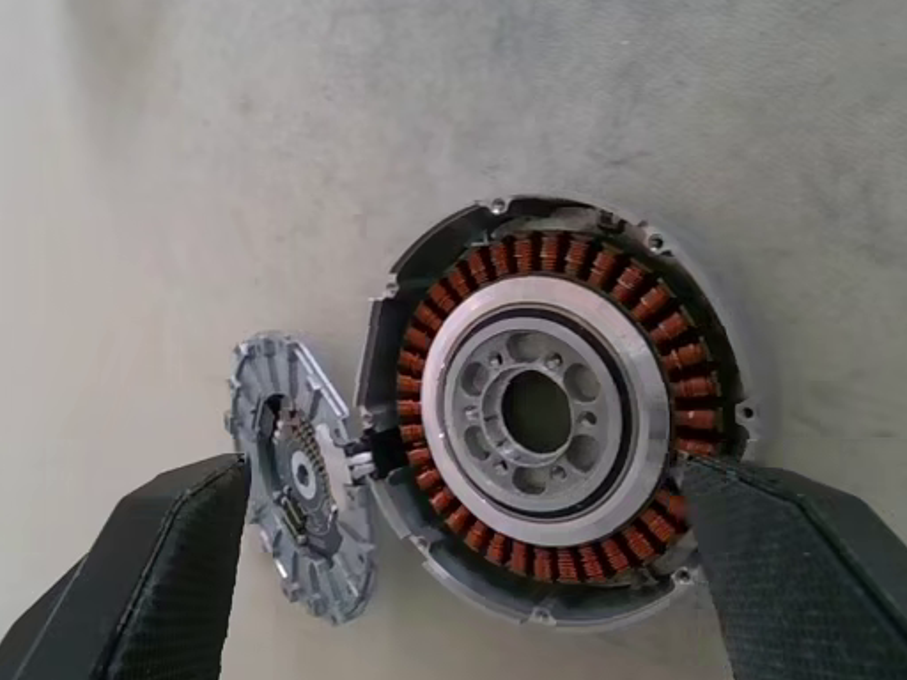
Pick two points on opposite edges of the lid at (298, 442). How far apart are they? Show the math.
True span ≈ 8.2 cm
Edges: (272, 333), (341, 622)
Span in the image = √((341 - 272)² + (622 - 333)²) = 297 px
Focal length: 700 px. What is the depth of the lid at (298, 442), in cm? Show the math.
Depth = focal length × true span / span in the image = 700 × 8.2 / 297 = 19.3 cm
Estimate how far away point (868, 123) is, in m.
0.115
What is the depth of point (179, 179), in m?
0.243
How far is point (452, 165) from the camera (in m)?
0.171
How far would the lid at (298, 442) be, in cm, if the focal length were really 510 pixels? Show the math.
Depth = focal length × true span / span in the image = 510 × 8.2 / 297 = 14.1 cm
